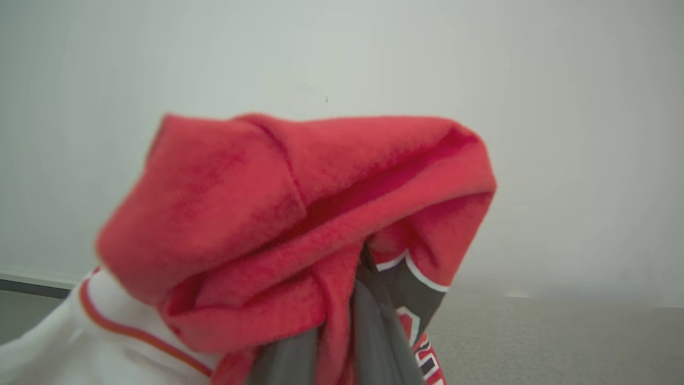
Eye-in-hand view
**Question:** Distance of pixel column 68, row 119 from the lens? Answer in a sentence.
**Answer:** Pixel column 68, row 119 is at a depth of 49.7 centimetres.

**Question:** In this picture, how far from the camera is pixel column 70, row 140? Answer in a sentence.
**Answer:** In this image, the depth of pixel column 70, row 140 is roughly 51.4 centimetres.

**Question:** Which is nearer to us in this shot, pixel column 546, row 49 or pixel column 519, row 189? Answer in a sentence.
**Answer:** Of pixel column 546, row 49 and pixel column 519, row 189, the one in front from the camera's view is pixel column 546, row 49.

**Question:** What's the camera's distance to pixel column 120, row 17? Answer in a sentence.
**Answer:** From the lens, pixel column 120, row 17 is about 43.0 centimetres away.

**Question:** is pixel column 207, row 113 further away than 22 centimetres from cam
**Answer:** Yes.

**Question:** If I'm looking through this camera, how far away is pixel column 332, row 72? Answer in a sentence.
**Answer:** The estimated depth of pixel column 332, row 72 from the camera is 46.6 centimetres.

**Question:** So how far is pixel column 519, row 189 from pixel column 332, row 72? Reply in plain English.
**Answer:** Straight-line distance, pixel column 519, row 189 to pixel column 332, row 72: 44.9 centimetres.

